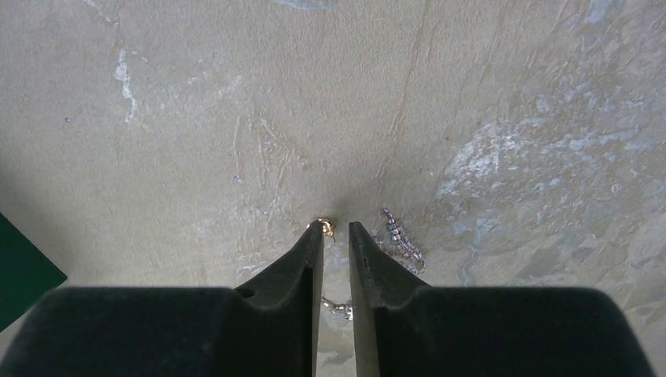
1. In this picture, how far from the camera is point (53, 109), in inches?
5.9 in
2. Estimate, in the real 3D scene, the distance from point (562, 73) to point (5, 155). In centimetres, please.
25.0 cm
